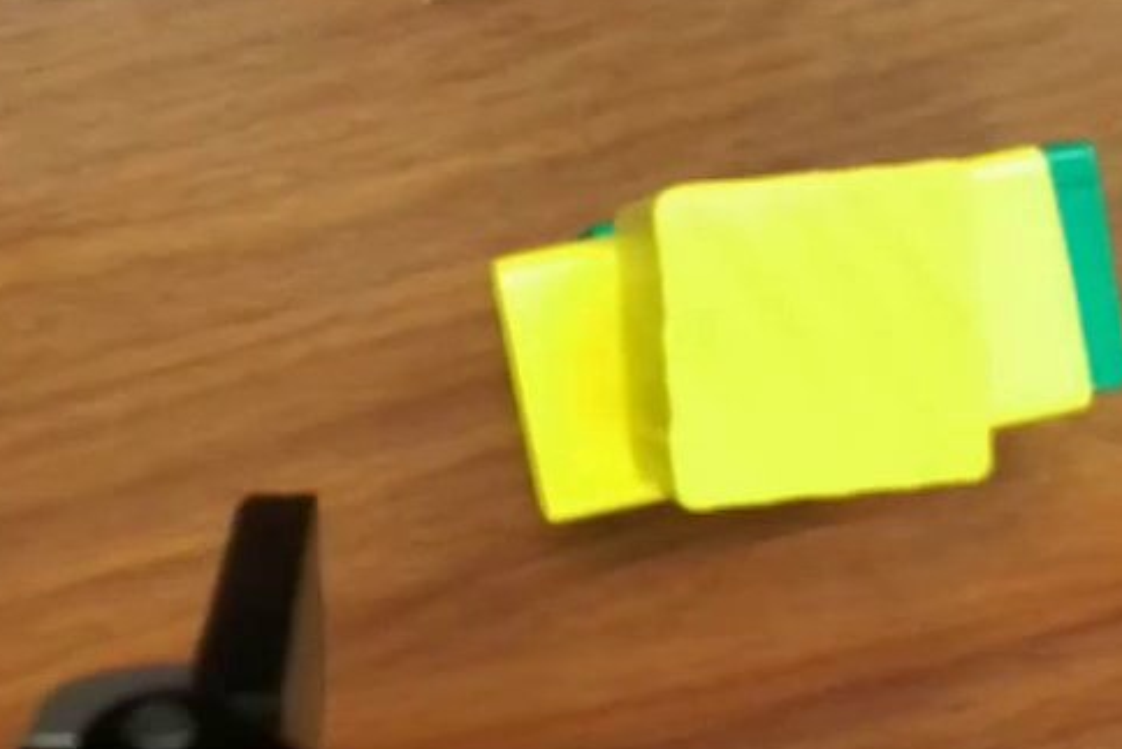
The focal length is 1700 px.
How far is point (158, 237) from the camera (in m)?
0.236
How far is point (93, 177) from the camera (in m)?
0.235
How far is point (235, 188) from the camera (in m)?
0.236
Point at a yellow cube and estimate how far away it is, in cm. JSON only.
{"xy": [826, 335], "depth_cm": 18.3}
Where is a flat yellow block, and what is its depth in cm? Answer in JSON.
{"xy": [580, 379], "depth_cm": 20.7}
